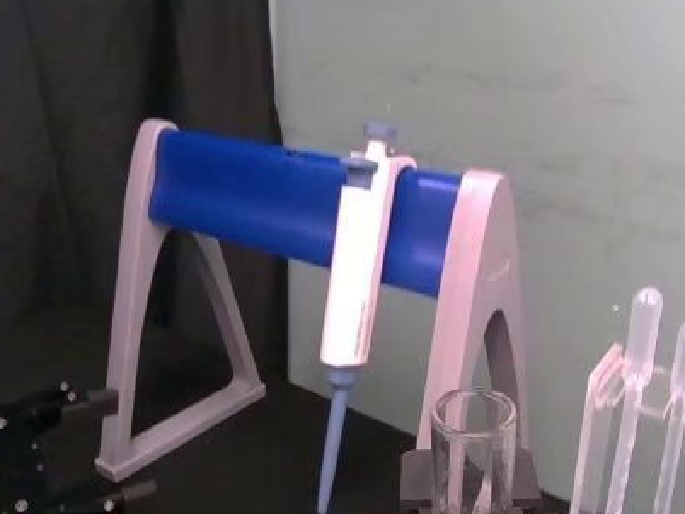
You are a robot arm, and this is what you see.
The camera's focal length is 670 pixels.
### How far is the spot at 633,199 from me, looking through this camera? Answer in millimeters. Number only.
717

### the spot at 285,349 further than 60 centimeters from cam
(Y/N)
Y

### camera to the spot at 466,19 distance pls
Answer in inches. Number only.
31

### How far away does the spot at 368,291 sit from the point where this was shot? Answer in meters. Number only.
0.38

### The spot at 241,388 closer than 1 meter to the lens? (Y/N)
Y

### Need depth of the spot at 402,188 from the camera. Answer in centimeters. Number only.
39

